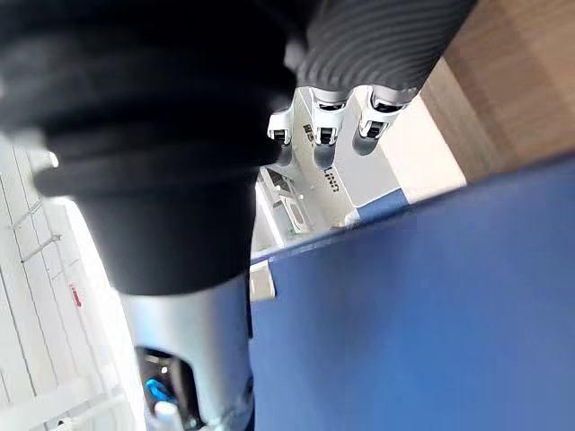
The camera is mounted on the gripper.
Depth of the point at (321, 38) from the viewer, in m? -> The point at (321, 38) sits about 0.071 m away.
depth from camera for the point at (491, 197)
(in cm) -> Somewhere near 10.9 cm.
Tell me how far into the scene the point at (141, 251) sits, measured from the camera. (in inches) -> Maybe 2.0 in.
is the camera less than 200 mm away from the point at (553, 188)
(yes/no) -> Yes
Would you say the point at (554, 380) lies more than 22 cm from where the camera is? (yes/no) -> No
